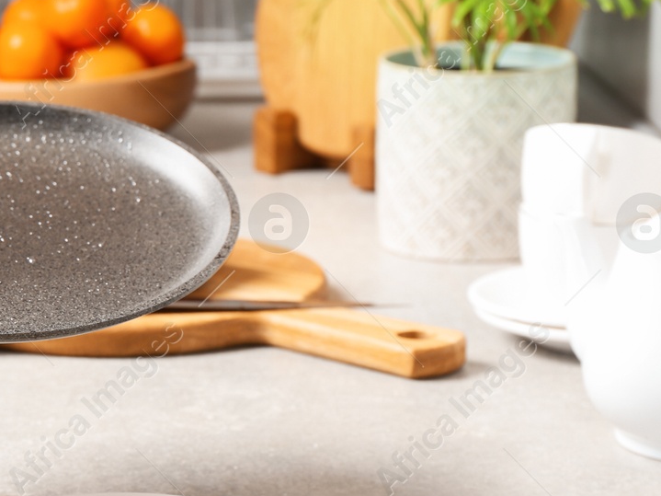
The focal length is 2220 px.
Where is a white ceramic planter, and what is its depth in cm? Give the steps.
Location: (462, 148)
Edges: (402, 255), (522, 44)
Apparent size = √((522 − 402)² + (255 − 44)²) = 243 px
Real size ≈ 17.3 cm
Distance = focal length × real size ÷ apparent size = 2220 × 17.3 ÷ 243 = 158.0 cm
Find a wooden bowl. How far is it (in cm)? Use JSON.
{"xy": [96, 96], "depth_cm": 182.9}
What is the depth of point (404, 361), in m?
1.37
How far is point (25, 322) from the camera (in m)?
1.11
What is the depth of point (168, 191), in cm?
123.5
